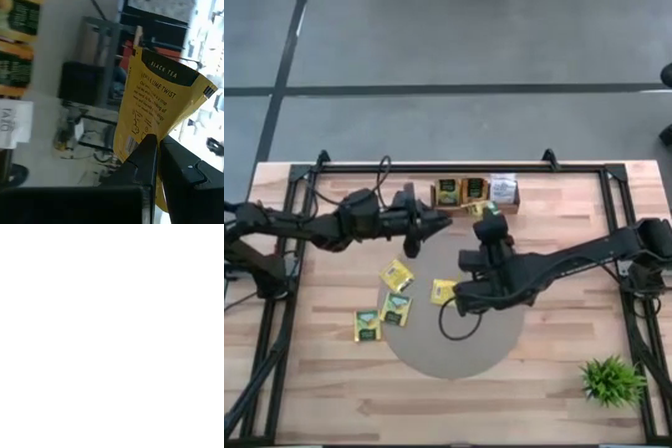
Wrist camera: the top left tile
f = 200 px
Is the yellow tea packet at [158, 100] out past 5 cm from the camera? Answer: yes
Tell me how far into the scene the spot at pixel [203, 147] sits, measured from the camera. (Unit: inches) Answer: 135.5 in
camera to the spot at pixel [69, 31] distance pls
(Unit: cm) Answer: 260.4 cm
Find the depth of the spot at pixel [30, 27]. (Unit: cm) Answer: 29.8 cm
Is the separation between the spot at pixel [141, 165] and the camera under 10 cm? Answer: yes
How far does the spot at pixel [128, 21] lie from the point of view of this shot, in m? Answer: 3.999 m
